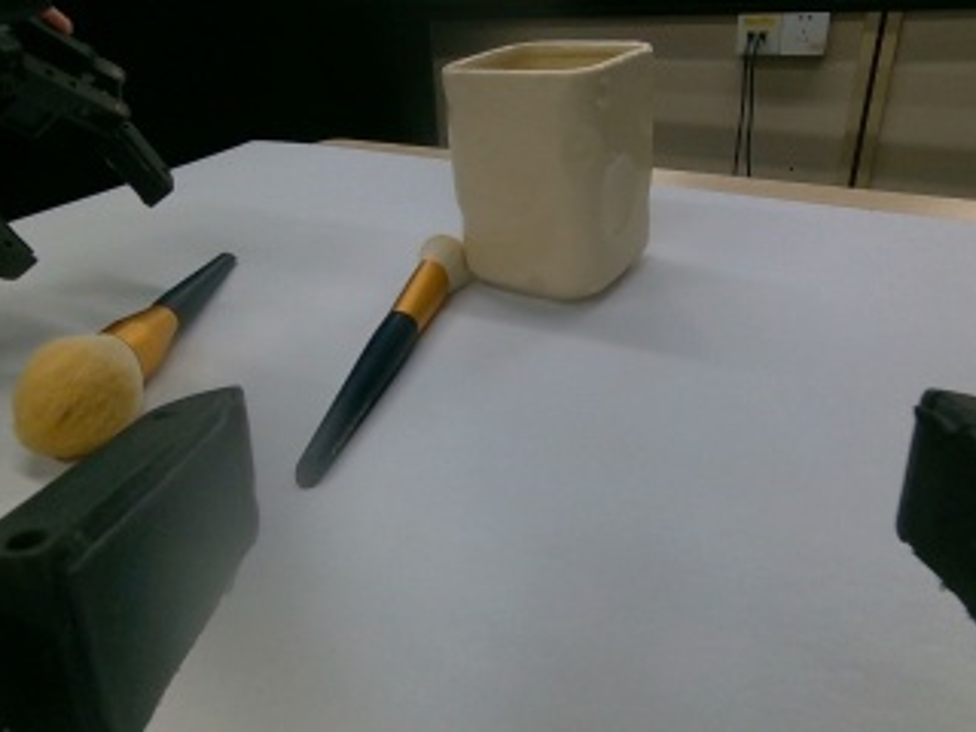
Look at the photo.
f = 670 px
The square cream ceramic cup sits 28.9 centimeters from the camera.
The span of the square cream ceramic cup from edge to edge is 9.7 centimeters.
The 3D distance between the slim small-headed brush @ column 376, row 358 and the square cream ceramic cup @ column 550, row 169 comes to 11.1 centimeters.
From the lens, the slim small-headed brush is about 27.8 centimeters away.
